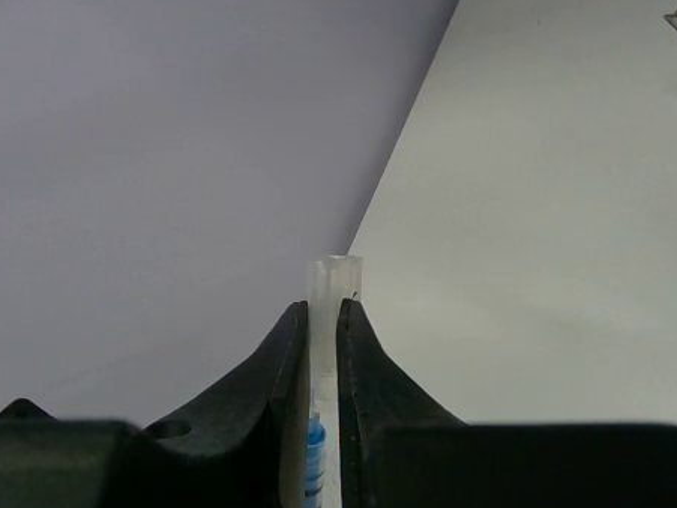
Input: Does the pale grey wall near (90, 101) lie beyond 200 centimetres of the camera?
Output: Nope
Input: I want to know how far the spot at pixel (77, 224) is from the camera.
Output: About 62.9 centimetres
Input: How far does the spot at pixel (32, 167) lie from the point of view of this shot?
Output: About 60.4 centimetres
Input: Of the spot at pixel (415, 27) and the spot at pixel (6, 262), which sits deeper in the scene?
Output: The spot at pixel (415, 27)
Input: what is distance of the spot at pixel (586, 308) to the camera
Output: About 41.1 centimetres
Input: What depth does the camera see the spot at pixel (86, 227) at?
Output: About 63.3 centimetres
